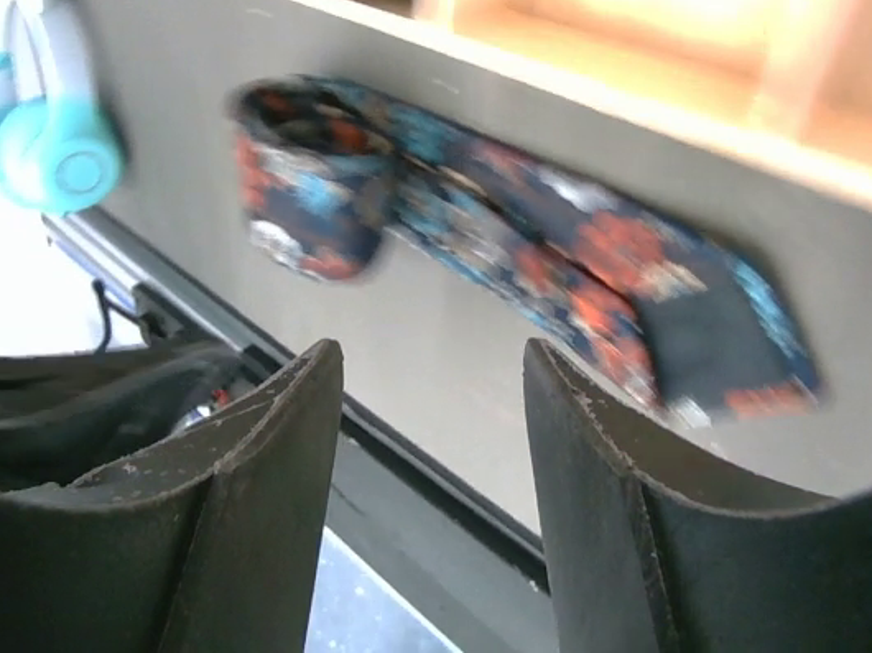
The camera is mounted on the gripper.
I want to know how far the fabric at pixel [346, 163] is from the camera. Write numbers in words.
ten inches
